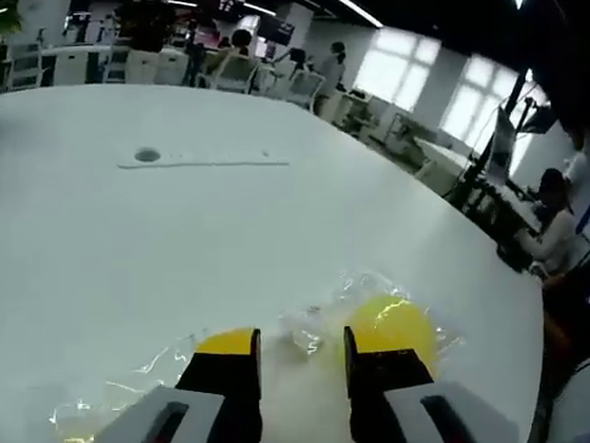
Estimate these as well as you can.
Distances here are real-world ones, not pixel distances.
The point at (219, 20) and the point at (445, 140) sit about 4.09m from each other.
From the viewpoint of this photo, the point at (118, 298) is 0.16m away.
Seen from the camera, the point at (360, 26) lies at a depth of 4.56m.
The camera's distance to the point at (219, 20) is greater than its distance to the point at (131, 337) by 2.23m.
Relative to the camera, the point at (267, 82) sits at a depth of 2.96m.
